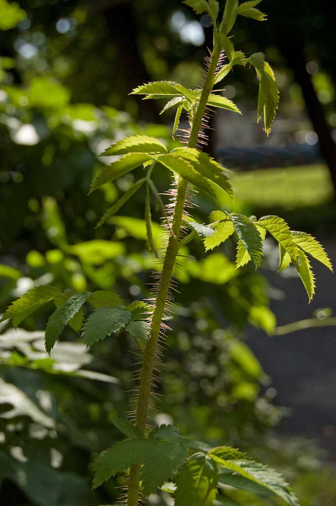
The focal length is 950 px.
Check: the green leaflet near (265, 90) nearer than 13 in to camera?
No
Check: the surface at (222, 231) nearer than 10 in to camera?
No
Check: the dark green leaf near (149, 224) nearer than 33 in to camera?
Yes
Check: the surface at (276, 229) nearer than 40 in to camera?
Yes
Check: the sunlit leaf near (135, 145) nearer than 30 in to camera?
Yes
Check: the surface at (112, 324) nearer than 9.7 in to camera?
No
